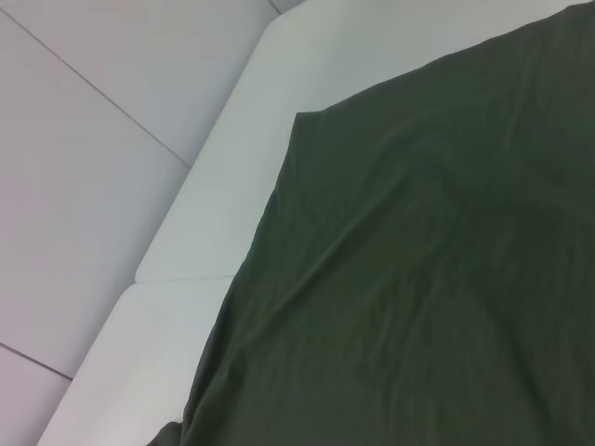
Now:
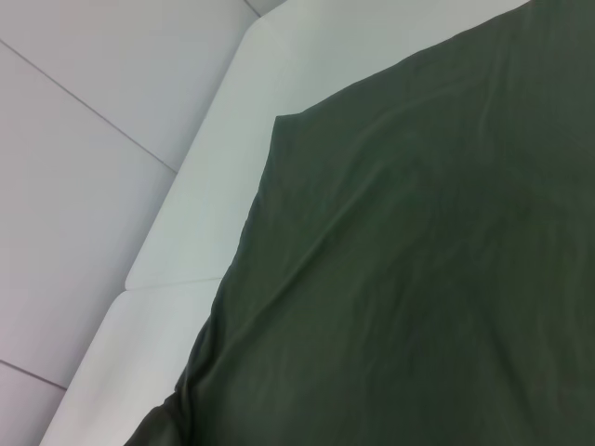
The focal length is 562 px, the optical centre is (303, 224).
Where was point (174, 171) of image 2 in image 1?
[188, 166]
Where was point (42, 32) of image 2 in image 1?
[63, 19]
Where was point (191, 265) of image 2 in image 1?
[203, 261]
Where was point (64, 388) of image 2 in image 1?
[70, 378]
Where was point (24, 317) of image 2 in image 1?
[32, 305]
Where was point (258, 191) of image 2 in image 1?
[276, 188]
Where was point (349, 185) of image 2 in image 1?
[369, 188]
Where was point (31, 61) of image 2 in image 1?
[50, 48]
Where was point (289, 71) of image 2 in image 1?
[310, 69]
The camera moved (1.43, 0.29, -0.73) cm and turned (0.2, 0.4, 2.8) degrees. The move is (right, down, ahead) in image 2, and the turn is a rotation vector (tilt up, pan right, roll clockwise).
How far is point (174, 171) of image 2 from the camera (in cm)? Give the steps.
In image 1: (188, 166)
Lens distortion: small
Corrected for the turn = (188, 166) rotated by (-0.2, -0.4, -2.8) degrees = (181, 174)
Disparity in x = 181 − 174 = 7 px, too small to triangulate
Estimated depth ≈ 95.8 cm
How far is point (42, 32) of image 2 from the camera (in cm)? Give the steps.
In image 1: (63, 19)
Lens distortion: small
Corrected for the turn = (63, 19) rotated by (-0.2, -0.4, -2.8) degrees = (49, 33)
Disparity in x = 49 − 42 = 7 px, too small to triangulate
Estimated depth ≈ 83.3 cm
